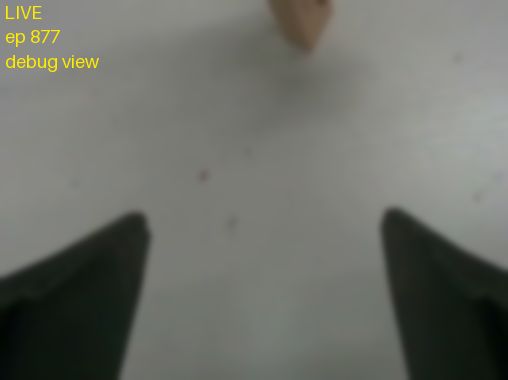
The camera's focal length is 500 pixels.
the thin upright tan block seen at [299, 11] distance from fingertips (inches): 3.8
